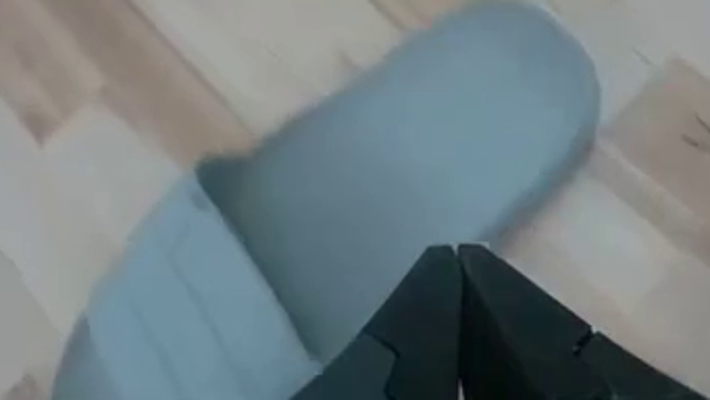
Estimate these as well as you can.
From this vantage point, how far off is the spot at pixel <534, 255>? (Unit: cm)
25.5
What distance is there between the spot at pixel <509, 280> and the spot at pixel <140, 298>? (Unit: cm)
17.5
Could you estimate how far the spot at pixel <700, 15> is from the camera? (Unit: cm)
25.2
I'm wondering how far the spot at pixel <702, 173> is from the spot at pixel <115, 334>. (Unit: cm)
21.8
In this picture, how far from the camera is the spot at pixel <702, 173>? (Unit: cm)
24.2
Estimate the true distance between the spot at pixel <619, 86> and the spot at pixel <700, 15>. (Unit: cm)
4.2
